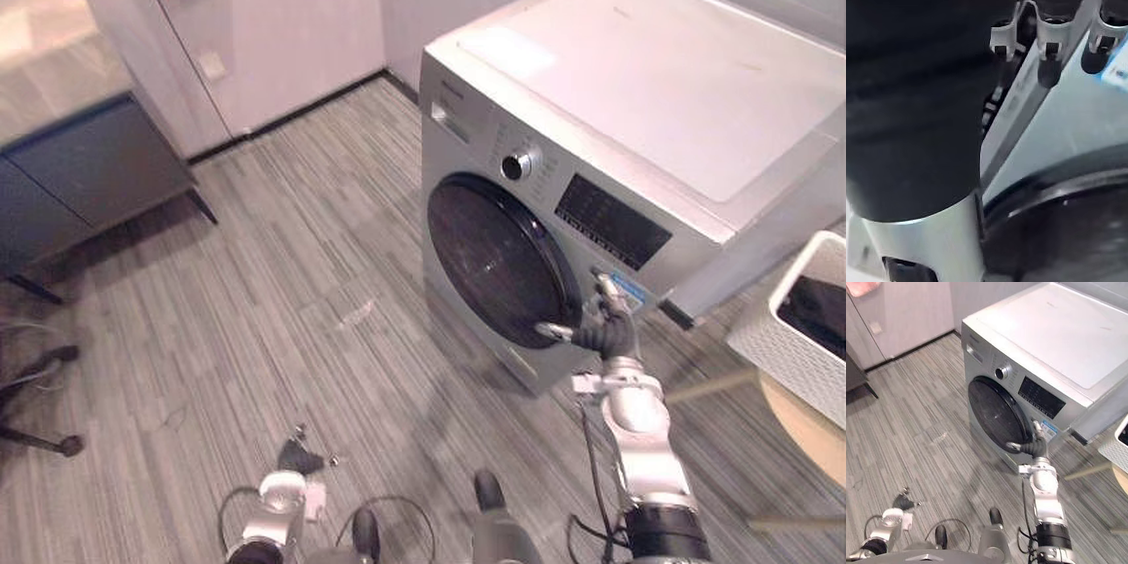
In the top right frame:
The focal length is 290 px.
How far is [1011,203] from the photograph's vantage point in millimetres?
296

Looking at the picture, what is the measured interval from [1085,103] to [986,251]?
0.742 feet

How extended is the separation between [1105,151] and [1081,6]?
126 mm

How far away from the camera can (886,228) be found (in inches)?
2.22

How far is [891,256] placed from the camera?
0.197ft

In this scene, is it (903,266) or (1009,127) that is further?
(1009,127)

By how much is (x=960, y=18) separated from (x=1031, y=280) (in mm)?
425

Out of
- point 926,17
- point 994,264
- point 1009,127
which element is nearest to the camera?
point 926,17

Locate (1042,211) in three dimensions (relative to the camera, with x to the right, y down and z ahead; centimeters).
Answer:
(5.4, 6.9, 28.1)

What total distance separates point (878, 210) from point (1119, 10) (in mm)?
112

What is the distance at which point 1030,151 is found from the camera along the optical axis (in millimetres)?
265

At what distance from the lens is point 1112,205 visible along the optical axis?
263 mm

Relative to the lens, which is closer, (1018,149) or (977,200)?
(977,200)

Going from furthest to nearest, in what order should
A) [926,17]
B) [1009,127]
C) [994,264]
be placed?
1. [994,264]
2. [1009,127]
3. [926,17]

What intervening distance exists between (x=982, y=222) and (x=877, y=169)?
1.19 inches

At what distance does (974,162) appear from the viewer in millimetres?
60

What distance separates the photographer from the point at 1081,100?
0.226 metres

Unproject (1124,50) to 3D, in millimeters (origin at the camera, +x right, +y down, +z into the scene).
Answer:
(94, -62, 198)

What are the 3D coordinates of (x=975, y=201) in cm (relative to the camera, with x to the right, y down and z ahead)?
(-0.2, 1.3, 6.3)

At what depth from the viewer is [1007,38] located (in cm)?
14.0

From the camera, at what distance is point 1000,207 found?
12.06 inches

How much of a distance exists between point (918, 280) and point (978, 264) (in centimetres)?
1.5

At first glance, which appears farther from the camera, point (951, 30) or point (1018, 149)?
point (1018, 149)
